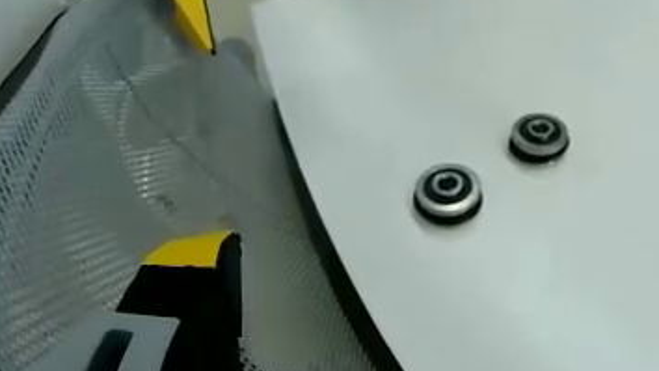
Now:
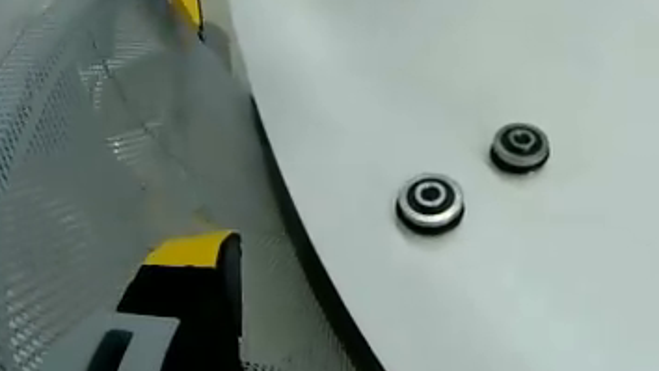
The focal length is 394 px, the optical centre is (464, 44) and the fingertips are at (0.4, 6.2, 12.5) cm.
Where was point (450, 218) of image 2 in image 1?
[467, 207]
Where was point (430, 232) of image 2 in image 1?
[447, 222]
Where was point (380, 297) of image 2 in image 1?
[395, 288]
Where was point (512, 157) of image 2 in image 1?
[531, 146]
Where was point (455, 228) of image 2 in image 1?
[472, 218]
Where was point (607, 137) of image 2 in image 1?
[626, 125]
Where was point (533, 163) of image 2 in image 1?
[552, 152]
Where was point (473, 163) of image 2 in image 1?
[491, 153]
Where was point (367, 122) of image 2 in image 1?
[386, 119]
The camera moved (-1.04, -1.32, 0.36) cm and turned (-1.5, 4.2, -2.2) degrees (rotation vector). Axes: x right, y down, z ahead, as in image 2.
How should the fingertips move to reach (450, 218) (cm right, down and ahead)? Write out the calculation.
Match in image 1: (467, 207)
Lens distortion: too large to triangulate
Estimated depth ~ 22.7 cm
Right of the camera ~ -0.9 cm
Down from the camera ~ 10.7 cm
From the fingertips = (right, down, depth) - fingertips = (-0.9, 10.7, 22.7) - (0.4, 6.2, 12.5) = (-1.3, 4.5, 10.2) cm
Would closing now pinch that exact spot? no
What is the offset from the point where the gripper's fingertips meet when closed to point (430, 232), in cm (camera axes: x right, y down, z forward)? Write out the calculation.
Match in image 1: (447, 222)
Lens distortion: too large to triangulate
Estimated depth ~ 22.6 cm
Right of the camera ~ -2.1 cm
Down from the camera ~ 11.7 cm
From the fingertips = (right, down, depth) - fingertips = (-2.1, 11.7, 22.6) - (0.4, 6.2, 12.5) = (-2.5, 5.5, 10.1) cm
Would closing now pinch that exact spot? no
